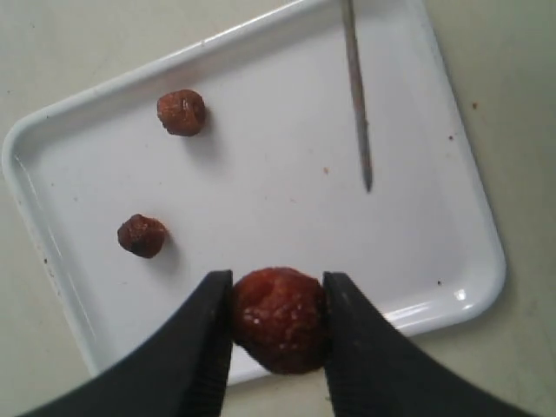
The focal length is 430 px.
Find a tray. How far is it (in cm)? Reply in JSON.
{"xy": [433, 216], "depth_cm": 23.9}
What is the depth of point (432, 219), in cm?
23.9
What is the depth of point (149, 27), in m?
0.247
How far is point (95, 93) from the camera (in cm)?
25.6
